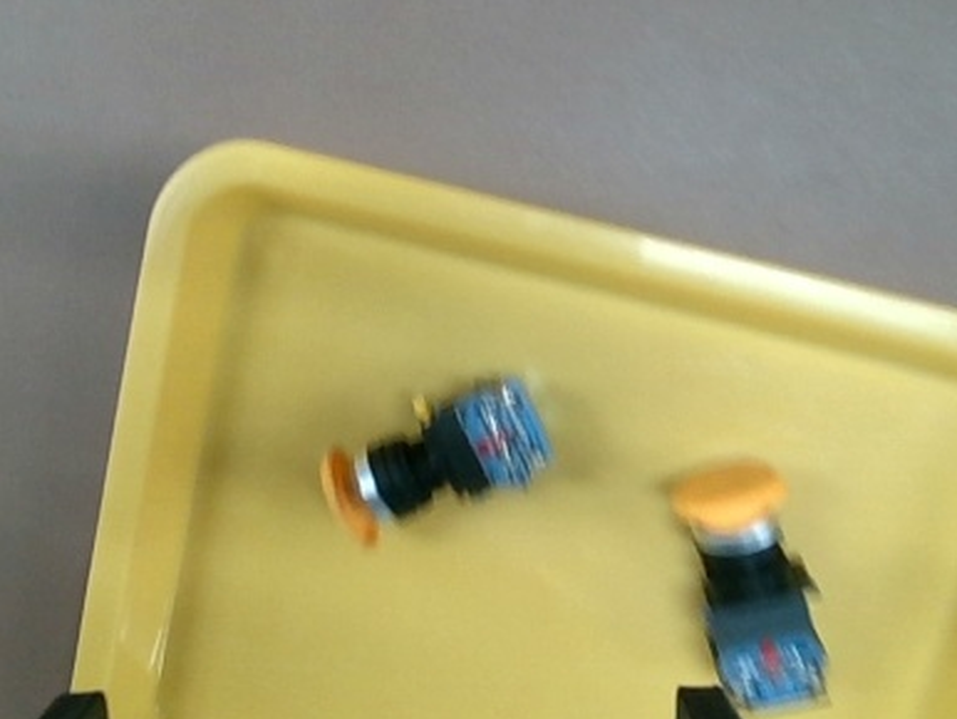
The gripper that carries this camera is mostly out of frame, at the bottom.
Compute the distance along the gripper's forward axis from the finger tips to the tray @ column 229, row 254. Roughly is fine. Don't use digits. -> Twenty centimetres.
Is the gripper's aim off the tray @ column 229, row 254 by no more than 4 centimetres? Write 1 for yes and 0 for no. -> 0
